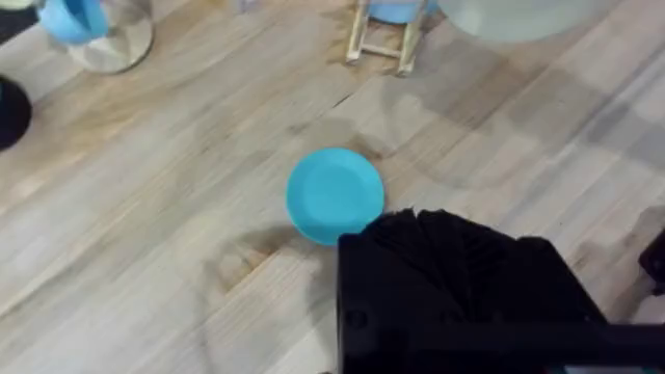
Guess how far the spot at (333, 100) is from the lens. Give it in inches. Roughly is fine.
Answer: approximately 19 in
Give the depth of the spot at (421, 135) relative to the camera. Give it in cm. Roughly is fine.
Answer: approximately 47 cm
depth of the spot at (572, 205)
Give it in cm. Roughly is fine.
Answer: approximately 46 cm
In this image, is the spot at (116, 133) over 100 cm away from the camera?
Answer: nope
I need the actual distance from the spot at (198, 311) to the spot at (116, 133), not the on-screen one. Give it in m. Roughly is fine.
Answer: approximately 0.23 m
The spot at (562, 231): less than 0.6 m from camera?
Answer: yep
